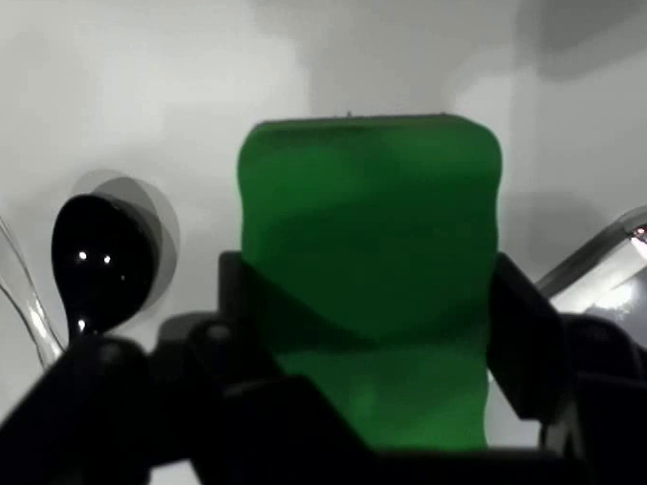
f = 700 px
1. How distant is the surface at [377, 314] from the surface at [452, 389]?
0.025 m
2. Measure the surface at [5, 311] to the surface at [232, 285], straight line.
0.283 m
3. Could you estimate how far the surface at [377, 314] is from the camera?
0.163 m
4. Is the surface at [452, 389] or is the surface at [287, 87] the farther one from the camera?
the surface at [287, 87]
